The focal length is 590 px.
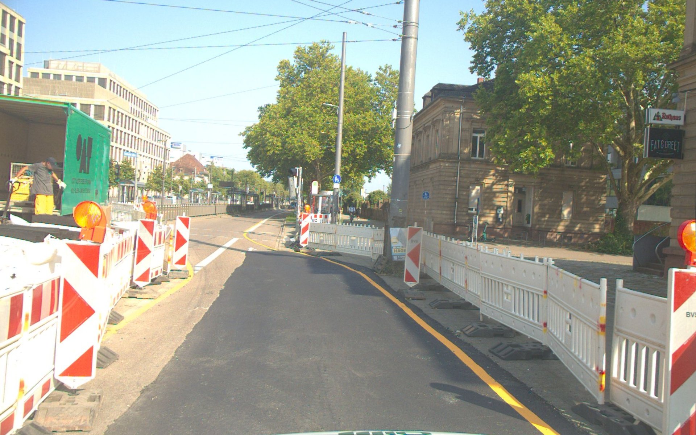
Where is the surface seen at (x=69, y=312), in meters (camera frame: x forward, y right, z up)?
(4.52, -2.20, -0.72)

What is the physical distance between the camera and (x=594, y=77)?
34.4 meters

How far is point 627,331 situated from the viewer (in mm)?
4188

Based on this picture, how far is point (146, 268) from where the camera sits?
10087mm

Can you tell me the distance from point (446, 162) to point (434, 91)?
842 centimetres

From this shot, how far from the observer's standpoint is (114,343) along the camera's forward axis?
483cm

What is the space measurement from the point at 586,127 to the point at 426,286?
2415 centimetres

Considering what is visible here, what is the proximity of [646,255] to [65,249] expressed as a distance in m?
18.0

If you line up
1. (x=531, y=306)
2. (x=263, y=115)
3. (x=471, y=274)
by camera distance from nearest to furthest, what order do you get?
1. (x=531, y=306)
2. (x=471, y=274)
3. (x=263, y=115)

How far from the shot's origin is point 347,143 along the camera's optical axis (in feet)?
192

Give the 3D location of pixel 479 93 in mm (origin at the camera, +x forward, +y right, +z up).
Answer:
(38991, 8366, 7657)

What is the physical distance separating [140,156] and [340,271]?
18.9 meters

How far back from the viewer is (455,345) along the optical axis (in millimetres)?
6749

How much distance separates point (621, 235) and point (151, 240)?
1380 inches

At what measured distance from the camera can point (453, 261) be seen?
11.4 metres

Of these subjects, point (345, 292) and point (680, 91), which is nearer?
point (345, 292)

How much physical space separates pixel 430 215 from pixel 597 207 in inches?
497

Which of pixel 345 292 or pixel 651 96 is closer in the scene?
pixel 345 292

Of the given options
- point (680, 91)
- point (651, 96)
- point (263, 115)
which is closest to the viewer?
point (680, 91)

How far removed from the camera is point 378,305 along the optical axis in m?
9.33

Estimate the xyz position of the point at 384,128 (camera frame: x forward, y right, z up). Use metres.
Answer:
(59.45, 3.11, 8.27)

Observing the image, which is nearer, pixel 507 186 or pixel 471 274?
pixel 471 274

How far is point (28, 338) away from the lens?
428cm
